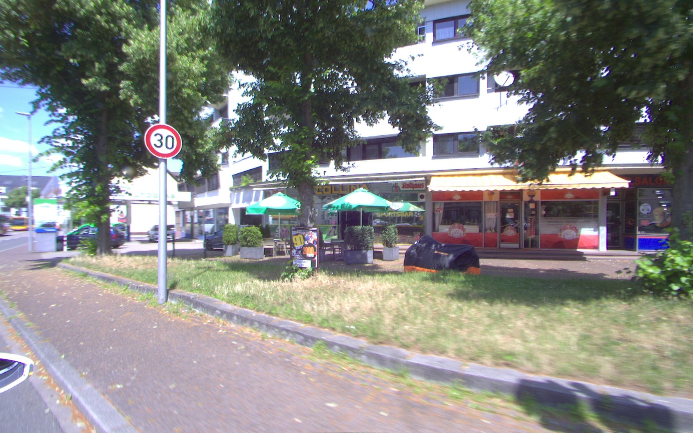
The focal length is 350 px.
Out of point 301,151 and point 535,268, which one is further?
point 535,268

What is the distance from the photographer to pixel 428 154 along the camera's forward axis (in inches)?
672

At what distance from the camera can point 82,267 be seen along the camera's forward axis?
10.8 meters

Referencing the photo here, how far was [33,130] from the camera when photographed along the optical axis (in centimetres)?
2198

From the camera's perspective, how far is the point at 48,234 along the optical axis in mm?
21295

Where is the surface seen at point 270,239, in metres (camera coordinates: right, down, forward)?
(-4.00, 0.80, 18.58)

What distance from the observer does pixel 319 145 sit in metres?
9.64

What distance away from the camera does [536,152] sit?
18.9 ft

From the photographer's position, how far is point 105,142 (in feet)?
41.9

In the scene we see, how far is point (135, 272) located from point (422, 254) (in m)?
7.26

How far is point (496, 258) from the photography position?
1517 centimetres

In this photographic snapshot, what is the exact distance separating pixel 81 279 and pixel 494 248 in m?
15.3

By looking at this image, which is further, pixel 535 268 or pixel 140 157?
pixel 140 157

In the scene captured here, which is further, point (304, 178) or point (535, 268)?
point (535, 268)

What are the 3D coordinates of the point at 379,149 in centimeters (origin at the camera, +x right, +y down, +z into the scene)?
(178, -390, 1951)

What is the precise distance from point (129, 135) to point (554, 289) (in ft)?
56.0

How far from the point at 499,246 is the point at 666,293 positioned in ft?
36.1

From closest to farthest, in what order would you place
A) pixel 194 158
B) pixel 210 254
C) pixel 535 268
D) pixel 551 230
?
pixel 535 268 → pixel 194 158 → pixel 551 230 → pixel 210 254

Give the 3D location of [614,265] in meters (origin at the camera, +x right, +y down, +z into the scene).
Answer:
(9.81, 1.47, 12.98)

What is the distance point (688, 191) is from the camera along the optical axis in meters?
5.59

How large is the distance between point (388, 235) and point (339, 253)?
3.67 m

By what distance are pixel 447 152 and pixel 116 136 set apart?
14.1m

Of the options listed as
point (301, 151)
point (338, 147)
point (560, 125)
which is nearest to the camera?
point (560, 125)
